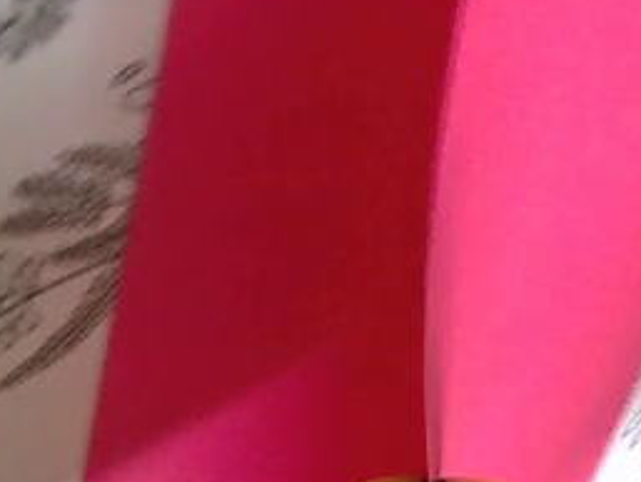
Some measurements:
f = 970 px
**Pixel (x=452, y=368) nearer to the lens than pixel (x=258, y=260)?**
No

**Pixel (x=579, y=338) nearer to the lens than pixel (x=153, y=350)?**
No

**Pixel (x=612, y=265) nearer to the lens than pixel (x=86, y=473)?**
No

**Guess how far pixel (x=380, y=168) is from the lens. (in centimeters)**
Approx. 11 cm

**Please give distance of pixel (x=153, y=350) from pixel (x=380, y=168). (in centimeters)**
Approx. 3 cm

